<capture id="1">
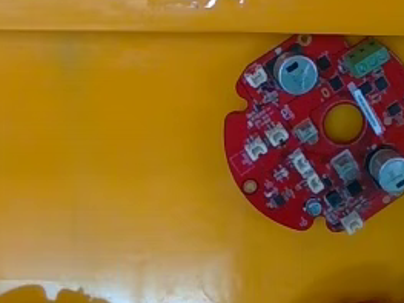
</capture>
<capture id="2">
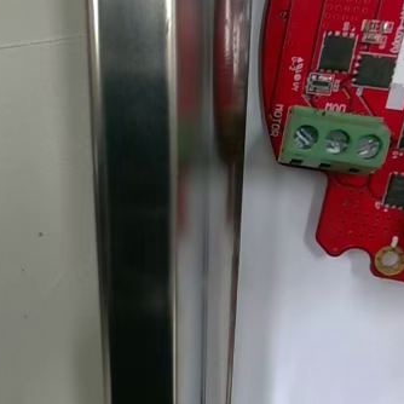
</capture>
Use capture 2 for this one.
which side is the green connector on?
right
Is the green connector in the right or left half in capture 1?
right
